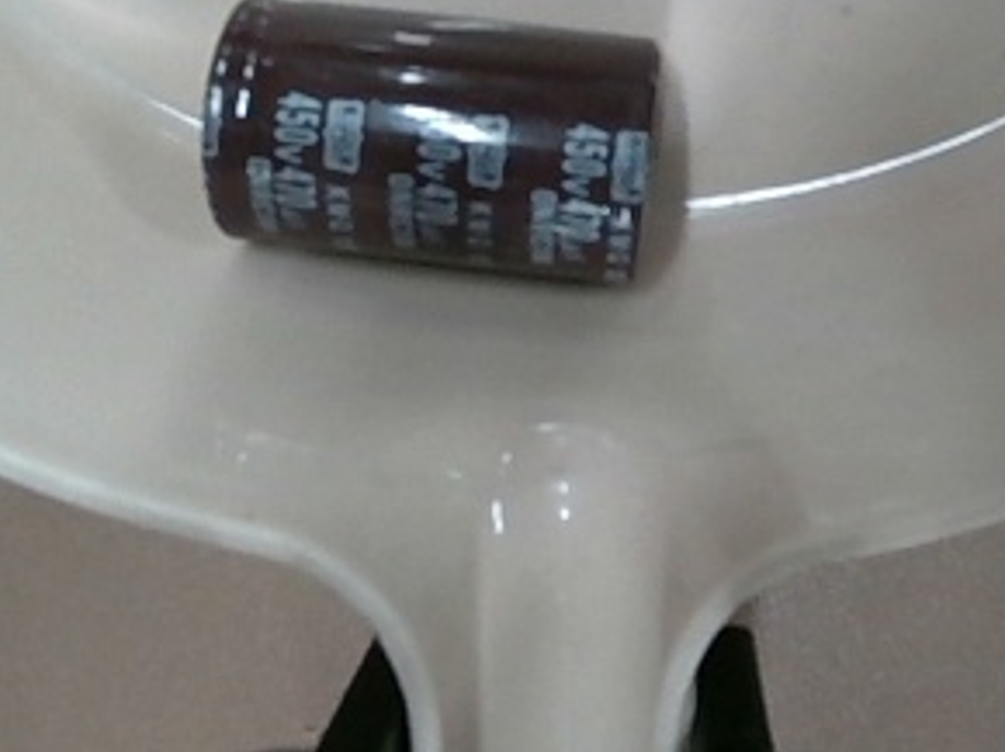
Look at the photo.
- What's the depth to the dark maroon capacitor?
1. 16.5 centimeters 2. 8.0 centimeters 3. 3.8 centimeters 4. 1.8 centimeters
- 1.
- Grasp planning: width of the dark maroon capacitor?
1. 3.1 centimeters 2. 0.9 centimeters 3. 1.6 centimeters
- 1.
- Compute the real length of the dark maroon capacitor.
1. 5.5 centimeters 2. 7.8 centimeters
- 1.
